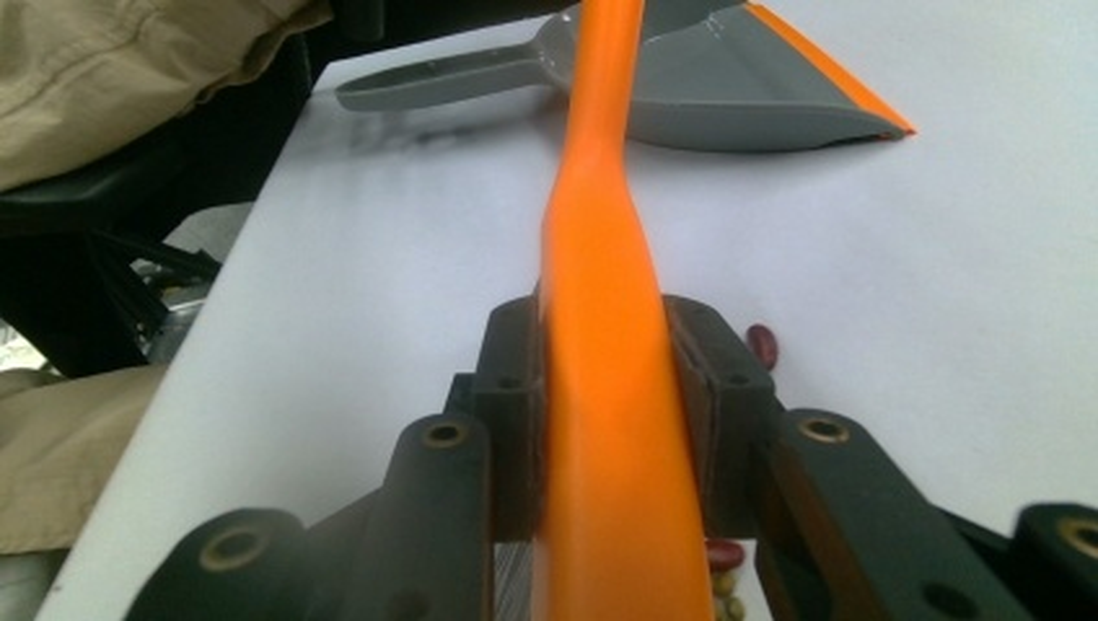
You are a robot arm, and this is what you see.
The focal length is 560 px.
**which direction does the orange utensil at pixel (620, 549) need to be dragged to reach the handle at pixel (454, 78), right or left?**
left

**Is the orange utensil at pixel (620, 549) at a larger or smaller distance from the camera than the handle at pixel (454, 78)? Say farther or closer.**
closer

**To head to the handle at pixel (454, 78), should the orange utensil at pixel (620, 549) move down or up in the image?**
up

